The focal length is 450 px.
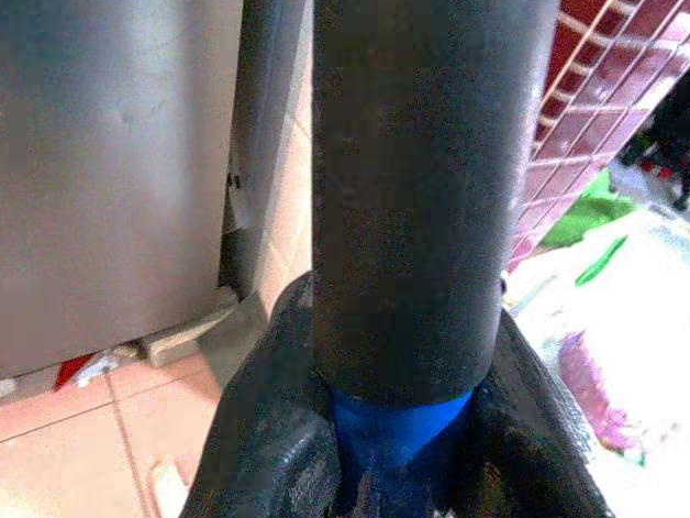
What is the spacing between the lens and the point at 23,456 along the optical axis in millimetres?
670

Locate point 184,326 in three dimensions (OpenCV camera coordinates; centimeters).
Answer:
(-29.2, 12.2, 80.4)

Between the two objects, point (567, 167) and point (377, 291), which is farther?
point (567, 167)

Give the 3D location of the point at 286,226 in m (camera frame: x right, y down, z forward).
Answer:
(-0.092, -0.051, 0.697)

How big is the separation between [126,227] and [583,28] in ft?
1.76

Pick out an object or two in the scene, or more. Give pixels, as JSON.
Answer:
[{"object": "broom handle", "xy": [407, 216]}]

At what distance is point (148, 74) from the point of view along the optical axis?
453 mm

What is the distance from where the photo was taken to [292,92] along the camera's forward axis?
23.55 inches

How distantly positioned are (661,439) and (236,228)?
37.52 inches

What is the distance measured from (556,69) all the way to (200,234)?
51.0cm

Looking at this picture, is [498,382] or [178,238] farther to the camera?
[178,238]

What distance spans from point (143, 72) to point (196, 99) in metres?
0.06

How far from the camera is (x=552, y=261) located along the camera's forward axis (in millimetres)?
753

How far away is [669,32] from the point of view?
298mm

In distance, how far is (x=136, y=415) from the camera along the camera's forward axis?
0.75 metres

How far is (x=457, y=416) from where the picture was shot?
6.2 cm

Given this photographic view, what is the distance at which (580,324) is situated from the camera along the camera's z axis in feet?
3.96
